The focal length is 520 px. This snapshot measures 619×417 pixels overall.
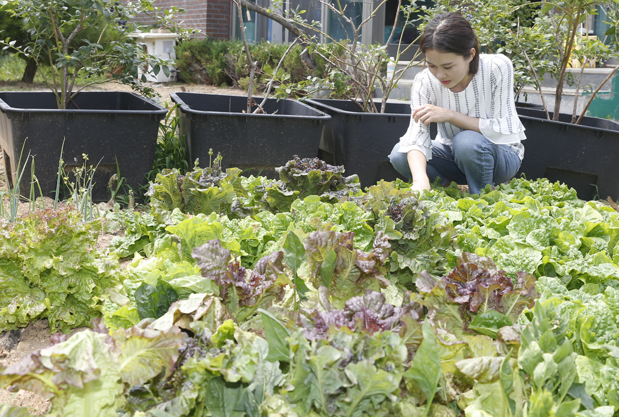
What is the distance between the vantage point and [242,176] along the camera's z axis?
3.26m

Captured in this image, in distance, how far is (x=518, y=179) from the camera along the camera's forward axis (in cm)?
318

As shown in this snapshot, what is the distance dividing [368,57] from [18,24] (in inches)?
237

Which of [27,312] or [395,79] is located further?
[395,79]

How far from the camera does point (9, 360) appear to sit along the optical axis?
156cm

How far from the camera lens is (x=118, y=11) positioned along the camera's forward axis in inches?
133

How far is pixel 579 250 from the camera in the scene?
1.94 meters

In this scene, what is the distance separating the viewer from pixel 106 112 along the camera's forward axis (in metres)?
2.91

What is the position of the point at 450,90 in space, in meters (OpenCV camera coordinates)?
(0.83, -0.69, 3.05)

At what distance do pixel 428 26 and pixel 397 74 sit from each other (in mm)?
4635

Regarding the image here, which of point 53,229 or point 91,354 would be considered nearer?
point 91,354

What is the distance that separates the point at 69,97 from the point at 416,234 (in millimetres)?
2779

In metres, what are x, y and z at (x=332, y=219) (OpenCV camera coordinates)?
(0.09, 0.04, 1.98)

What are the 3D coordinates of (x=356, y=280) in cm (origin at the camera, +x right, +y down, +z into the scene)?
(14, 21, 155)

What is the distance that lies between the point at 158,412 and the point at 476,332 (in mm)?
810

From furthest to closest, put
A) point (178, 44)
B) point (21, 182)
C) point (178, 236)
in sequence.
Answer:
point (178, 44) > point (21, 182) > point (178, 236)

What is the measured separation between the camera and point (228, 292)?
4.58 feet

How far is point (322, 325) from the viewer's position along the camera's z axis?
3.79 feet

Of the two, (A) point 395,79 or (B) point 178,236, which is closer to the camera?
(B) point 178,236

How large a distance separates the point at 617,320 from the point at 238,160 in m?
2.30

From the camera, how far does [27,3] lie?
3146 millimetres

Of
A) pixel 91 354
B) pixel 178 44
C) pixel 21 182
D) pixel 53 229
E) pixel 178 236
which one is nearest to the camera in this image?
pixel 91 354

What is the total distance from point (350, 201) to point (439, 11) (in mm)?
2971
